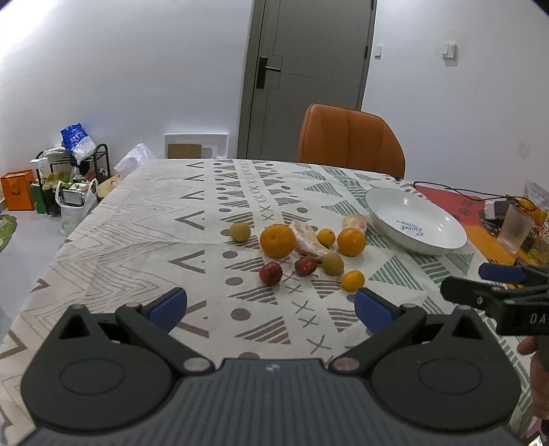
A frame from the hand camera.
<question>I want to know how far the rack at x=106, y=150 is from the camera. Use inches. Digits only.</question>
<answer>59.7</answer>
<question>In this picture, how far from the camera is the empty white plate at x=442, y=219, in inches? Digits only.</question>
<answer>16.7</answer>
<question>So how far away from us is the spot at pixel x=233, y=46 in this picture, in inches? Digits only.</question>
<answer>53.6</answer>
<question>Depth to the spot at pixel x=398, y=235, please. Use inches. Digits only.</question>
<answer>13.5</answer>
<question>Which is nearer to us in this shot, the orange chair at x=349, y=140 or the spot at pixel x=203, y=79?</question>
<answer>orange chair at x=349, y=140</answer>
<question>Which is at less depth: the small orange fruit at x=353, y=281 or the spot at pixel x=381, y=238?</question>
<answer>small orange fruit at x=353, y=281</answer>
